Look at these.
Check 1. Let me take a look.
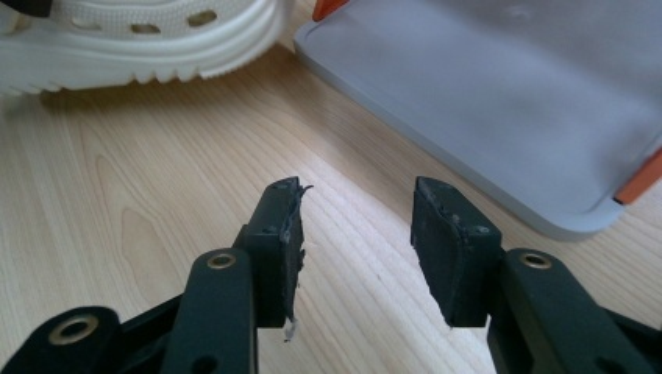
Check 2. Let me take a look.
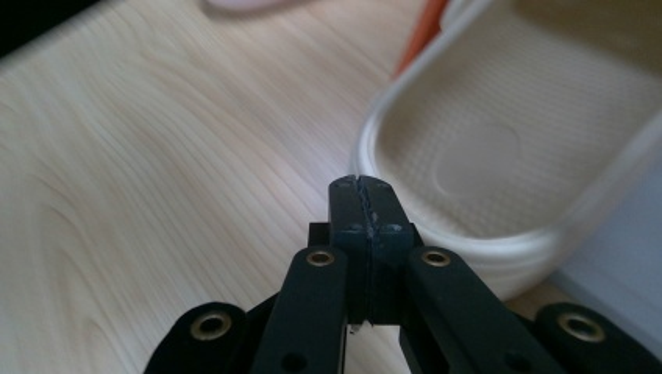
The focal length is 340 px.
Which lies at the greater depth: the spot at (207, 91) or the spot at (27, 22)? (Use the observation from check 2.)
The spot at (27, 22).
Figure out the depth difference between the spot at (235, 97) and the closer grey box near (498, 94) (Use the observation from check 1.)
47 millimetres.
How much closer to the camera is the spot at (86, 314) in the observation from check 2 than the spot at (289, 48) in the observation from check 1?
110 millimetres.
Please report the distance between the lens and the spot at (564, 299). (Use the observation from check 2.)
131 millimetres.
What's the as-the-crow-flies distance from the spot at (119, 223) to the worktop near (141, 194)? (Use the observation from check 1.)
23 millimetres.
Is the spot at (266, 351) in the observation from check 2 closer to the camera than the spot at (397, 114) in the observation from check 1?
Yes.
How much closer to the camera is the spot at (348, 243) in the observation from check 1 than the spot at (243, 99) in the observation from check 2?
35 millimetres.
